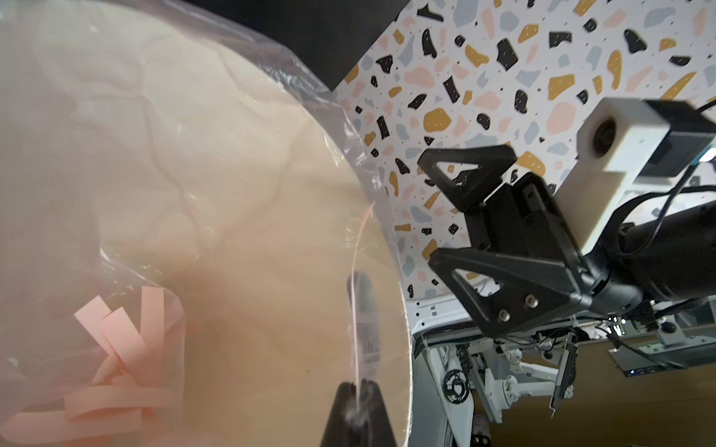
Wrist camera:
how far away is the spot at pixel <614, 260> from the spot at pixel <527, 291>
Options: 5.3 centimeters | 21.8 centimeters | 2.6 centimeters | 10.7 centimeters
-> 10.7 centimeters
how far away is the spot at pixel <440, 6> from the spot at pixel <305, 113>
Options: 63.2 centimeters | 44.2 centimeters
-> 63.2 centimeters
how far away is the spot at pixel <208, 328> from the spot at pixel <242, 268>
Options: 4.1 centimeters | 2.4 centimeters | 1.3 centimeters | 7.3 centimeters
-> 7.3 centimeters
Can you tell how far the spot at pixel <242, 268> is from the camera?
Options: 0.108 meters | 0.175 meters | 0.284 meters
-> 0.284 meters
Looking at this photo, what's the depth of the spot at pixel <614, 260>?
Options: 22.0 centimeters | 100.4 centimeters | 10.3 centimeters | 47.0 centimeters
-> 22.0 centimeters
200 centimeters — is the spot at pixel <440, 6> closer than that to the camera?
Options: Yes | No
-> Yes
